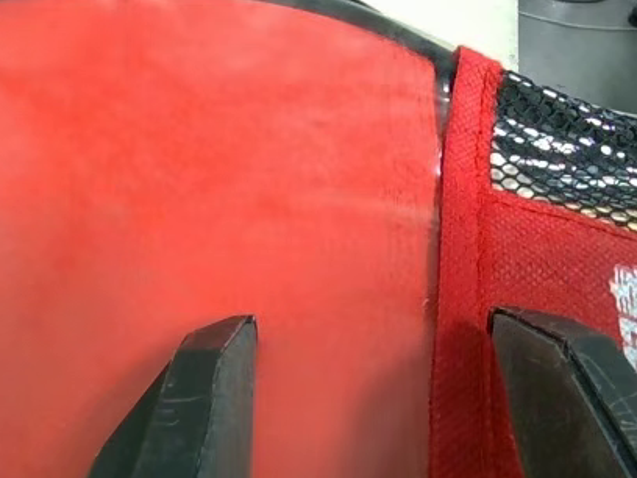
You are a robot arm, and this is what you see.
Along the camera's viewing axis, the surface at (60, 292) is 11.0 cm out.
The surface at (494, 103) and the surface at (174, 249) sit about 8.3 cm from each other.
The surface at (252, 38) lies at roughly 15.1 cm from the camera.
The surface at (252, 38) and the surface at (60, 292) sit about 7.8 cm from each other.
